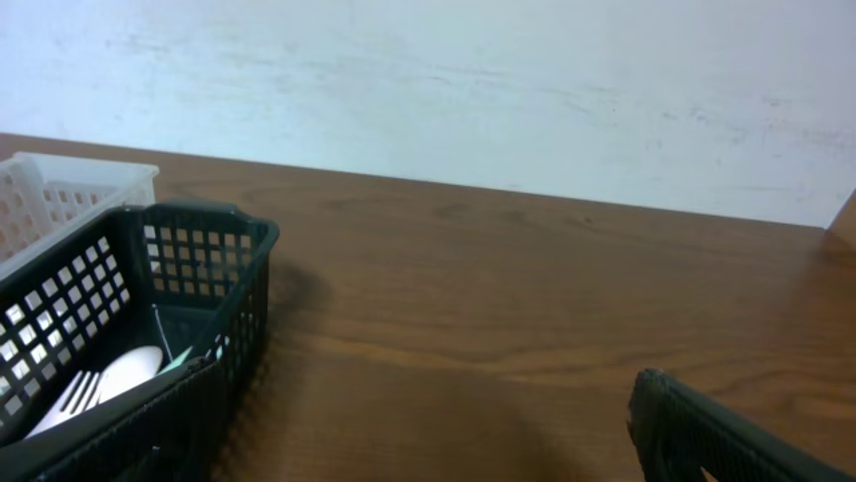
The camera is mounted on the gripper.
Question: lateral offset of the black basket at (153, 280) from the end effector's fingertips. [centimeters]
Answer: left 21.4

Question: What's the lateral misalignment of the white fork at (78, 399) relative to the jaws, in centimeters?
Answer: left 21.3

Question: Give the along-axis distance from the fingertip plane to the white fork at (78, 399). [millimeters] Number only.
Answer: 126

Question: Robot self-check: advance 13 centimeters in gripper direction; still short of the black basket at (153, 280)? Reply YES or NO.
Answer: YES

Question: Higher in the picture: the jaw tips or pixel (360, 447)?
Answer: the jaw tips

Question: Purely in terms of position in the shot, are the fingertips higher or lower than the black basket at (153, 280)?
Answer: lower

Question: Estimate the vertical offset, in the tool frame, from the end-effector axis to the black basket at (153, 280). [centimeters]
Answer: down 9.8

